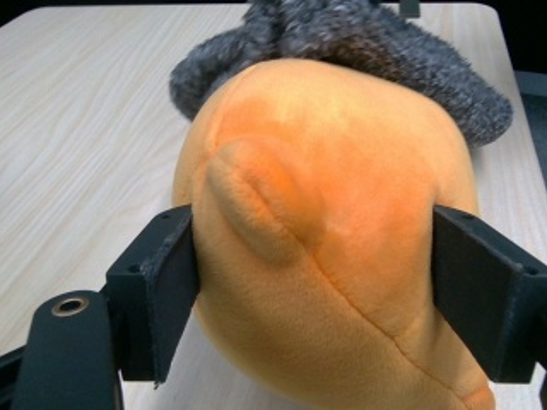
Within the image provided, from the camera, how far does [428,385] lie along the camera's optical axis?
3.25 inches

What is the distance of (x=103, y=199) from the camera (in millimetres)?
250

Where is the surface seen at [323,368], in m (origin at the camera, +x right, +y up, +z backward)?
(0.011, -0.035, -0.080)

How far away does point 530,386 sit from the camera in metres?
0.144

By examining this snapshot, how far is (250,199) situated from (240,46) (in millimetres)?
102

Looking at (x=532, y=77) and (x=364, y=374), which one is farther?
(x=532, y=77)

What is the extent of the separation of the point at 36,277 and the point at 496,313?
0.755ft

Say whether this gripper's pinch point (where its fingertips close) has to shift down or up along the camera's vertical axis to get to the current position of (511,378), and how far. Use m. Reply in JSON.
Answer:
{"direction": "down", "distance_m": 0.024}

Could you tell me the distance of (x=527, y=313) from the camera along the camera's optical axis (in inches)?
2.43

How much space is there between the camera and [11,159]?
0.292 meters

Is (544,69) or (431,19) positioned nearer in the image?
(431,19)

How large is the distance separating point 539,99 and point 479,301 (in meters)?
1.567

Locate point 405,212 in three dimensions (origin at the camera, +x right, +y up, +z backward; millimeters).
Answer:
(30, -2, -82)

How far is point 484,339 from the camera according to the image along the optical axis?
0.221 feet

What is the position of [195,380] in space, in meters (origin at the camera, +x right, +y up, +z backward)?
(-0.035, -0.078, -0.165)

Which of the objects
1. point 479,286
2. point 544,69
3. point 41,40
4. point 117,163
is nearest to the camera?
point 479,286

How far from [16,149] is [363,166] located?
31.8 centimetres

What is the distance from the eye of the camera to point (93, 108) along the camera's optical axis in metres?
0.329

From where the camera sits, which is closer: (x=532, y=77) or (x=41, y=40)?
(x=41, y=40)

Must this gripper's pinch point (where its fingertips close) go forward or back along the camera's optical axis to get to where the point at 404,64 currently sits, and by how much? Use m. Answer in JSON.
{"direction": "forward", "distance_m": 0.041}

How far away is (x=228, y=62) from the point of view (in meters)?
0.158

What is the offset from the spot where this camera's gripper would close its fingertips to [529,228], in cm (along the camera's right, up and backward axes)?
(12.8, -0.5, -8.5)

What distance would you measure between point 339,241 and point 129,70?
360 millimetres

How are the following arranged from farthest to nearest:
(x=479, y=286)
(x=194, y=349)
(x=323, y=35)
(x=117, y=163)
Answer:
1. (x=117, y=163)
2. (x=194, y=349)
3. (x=323, y=35)
4. (x=479, y=286)

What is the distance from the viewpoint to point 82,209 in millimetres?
245

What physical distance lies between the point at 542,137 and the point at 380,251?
1.398m

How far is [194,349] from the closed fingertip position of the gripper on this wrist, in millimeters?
99
